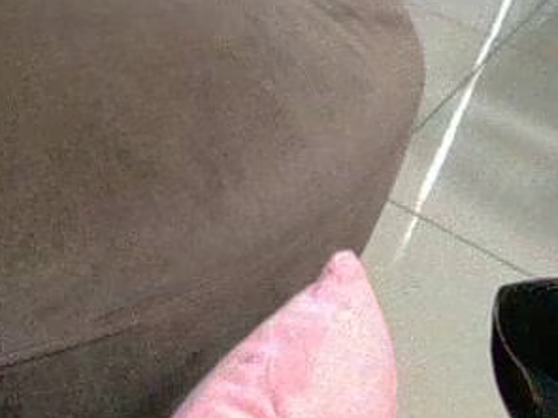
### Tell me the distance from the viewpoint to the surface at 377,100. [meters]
That's 0.538 m.

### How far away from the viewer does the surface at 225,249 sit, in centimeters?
The camera is 42.4 cm from the surface at 225,249.

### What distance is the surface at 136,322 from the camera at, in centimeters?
Depth: 39.9 cm.

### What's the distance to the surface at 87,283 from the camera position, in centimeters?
It's roughly 37.8 cm from the lens.

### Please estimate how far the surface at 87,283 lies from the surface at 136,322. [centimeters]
That's roughly 3.8 cm.

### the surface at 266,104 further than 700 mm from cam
No.

